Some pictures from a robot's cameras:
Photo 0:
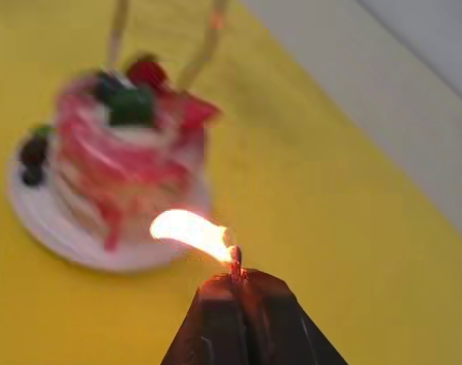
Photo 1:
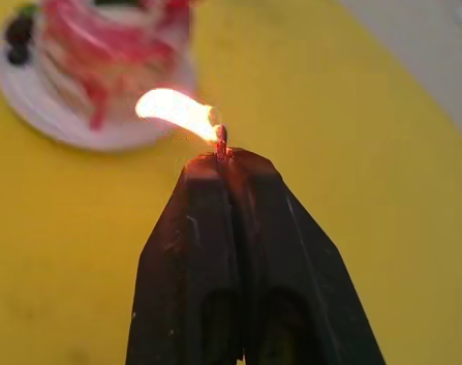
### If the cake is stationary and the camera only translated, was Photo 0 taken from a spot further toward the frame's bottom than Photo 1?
no

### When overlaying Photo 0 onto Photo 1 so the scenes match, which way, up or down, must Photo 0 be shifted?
up

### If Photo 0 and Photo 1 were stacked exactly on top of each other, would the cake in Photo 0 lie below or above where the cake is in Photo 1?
below

